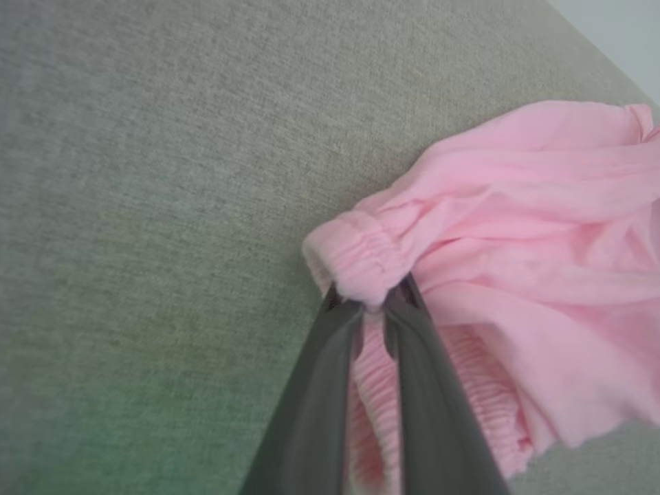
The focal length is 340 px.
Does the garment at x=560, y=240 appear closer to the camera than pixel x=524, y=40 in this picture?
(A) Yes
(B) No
A
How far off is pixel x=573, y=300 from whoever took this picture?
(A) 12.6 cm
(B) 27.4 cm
A
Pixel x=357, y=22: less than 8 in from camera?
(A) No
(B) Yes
B
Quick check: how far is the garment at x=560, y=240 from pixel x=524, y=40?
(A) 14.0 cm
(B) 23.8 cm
A
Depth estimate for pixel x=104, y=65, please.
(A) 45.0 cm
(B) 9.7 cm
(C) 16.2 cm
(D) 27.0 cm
B
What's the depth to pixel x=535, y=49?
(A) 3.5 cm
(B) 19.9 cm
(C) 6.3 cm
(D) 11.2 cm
B
